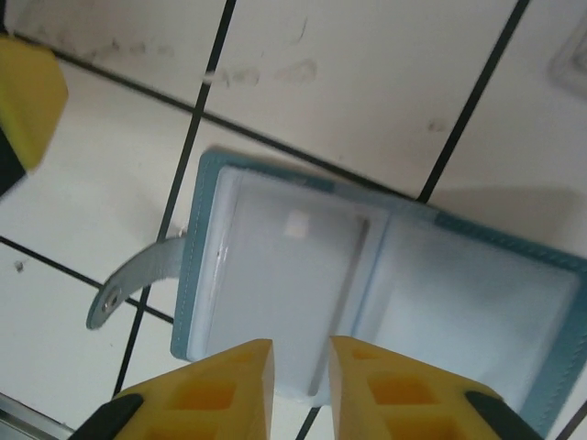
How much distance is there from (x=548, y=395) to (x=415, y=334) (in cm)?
6.2

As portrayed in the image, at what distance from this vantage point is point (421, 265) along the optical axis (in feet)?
0.458

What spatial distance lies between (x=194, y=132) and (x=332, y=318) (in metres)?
0.099

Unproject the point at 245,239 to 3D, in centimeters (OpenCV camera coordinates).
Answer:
(-2.1, 0.7, 15.8)

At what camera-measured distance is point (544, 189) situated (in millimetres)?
135

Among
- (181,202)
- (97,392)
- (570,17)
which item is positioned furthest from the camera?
(97,392)

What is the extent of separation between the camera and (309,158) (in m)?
0.149

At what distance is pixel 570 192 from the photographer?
0.439 feet

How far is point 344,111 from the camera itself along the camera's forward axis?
14.2 centimetres

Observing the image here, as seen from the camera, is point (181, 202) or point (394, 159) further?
point (181, 202)

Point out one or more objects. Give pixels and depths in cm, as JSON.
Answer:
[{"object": "grey strap", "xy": [128, 285], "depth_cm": 14.5}, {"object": "pale credit card", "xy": [275, 275], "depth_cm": 15.6}]

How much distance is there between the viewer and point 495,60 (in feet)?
0.421

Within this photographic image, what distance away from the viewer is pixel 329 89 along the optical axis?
14.1 cm

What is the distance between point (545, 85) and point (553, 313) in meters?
0.086

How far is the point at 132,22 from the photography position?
0.149 meters

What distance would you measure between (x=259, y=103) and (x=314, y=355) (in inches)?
4.36

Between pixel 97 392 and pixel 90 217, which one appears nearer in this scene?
pixel 90 217

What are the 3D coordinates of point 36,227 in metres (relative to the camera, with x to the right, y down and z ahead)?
(-0.131, 0.002, 0.183)
